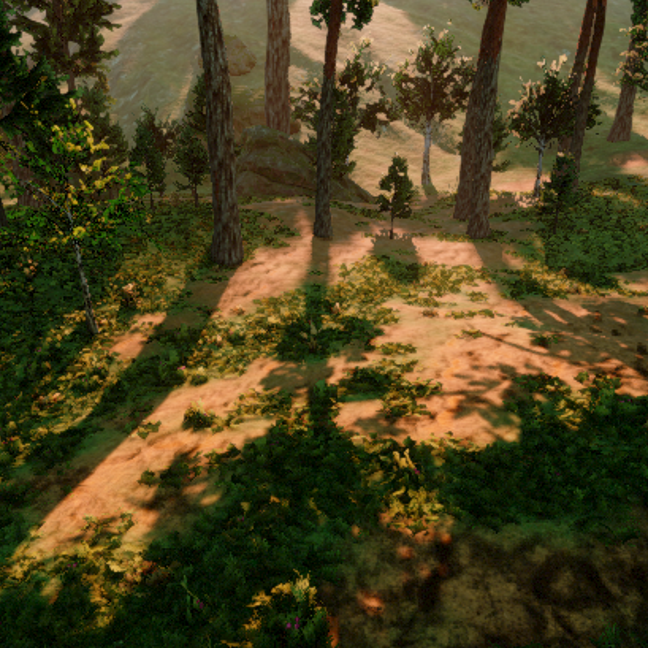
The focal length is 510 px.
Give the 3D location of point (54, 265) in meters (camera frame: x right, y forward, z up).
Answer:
(-9.20, 16.91, 1.95)

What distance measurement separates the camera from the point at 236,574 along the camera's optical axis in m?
5.84

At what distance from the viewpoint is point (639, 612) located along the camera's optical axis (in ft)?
17.5

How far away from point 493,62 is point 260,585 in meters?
24.7

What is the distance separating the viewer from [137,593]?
5.49 m

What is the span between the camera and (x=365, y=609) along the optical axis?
5.43 metres

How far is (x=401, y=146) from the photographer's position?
46.1m

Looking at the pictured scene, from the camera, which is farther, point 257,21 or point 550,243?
point 257,21

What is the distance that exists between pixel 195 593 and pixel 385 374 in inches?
266

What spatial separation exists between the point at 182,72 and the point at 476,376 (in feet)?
181

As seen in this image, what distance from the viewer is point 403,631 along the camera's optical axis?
5.15 metres

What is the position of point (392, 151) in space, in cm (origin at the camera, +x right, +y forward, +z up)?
(562, 4559, 1449)

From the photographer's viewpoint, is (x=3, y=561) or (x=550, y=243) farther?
(x=550, y=243)

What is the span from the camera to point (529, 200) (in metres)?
33.3

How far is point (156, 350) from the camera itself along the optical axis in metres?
13.3

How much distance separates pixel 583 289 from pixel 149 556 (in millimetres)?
18303

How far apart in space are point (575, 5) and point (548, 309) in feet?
237

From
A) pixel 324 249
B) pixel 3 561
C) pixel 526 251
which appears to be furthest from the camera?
pixel 526 251

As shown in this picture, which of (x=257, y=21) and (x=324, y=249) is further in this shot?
(x=257, y=21)

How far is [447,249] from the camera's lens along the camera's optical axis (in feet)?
79.4

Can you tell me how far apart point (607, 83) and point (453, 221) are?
39.0 m

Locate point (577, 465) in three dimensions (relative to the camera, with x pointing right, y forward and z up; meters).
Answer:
(3.85, 7.87, -2.19)

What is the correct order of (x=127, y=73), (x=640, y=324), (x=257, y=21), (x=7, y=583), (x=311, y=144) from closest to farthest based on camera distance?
(x=7, y=583), (x=640, y=324), (x=311, y=144), (x=127, y=73), (x=257, y=21)
